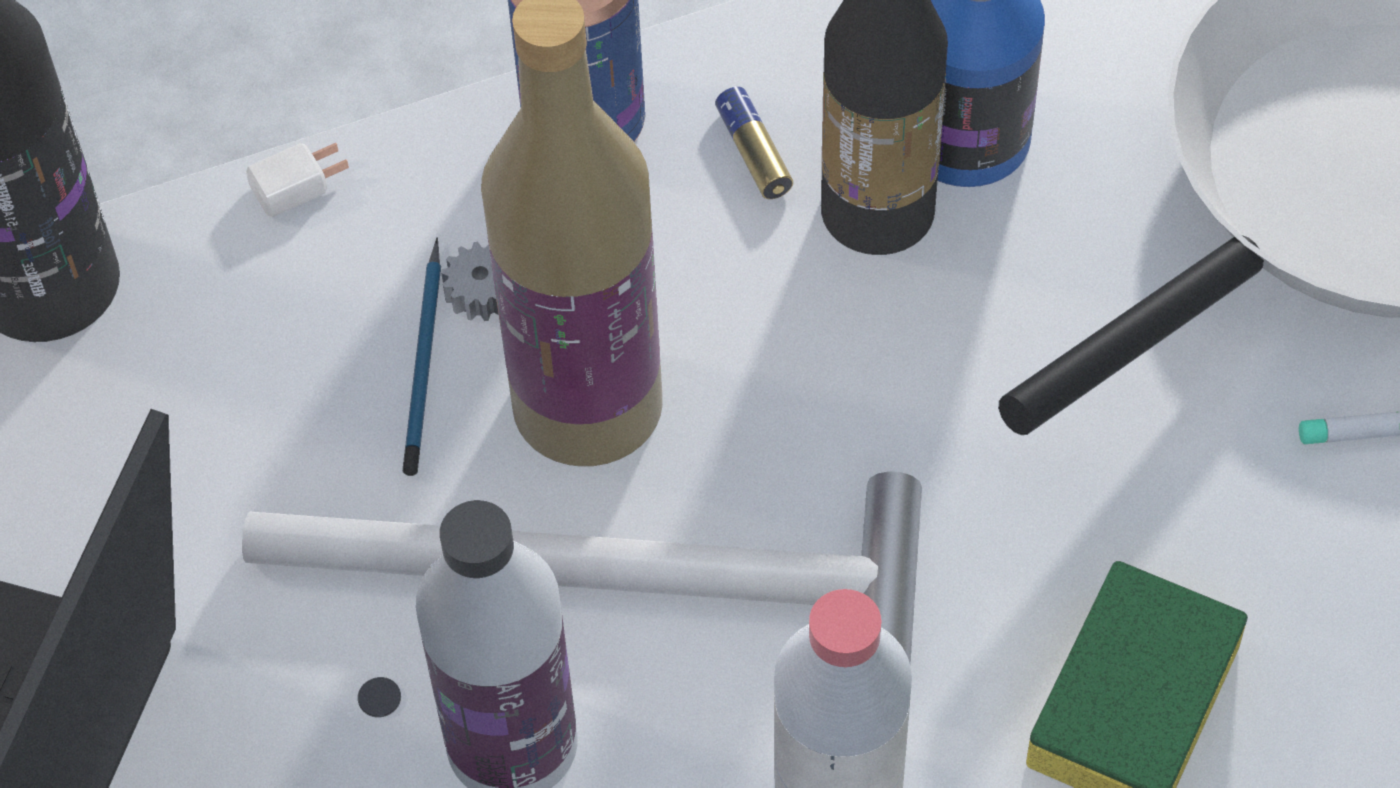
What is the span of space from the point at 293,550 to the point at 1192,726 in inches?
17.08

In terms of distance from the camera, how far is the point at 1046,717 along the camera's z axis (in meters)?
1.362

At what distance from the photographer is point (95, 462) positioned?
148.4cm

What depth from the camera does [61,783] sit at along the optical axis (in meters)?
1.276

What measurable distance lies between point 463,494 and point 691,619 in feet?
0.438

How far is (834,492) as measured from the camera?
1.465 meters

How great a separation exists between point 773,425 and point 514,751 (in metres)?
0.241

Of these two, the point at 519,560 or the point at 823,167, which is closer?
the point at 519,560

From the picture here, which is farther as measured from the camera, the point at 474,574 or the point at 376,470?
the point at 376,470

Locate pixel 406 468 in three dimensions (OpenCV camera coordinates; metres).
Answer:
(-0.145, 0.037, 1.470)

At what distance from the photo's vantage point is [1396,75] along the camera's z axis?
1.591 metres

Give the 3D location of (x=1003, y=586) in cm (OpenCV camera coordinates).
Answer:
(14.7, 9.3, 143.5)

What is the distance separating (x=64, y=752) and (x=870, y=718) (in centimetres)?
34.2

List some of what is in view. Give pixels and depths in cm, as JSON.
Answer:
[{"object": "bottle", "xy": [841, 699], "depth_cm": 125.3}]

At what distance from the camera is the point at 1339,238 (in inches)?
60.45

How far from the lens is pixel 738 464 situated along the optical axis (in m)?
1.475

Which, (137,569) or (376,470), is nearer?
(137,569)

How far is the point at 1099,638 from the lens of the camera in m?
1.383
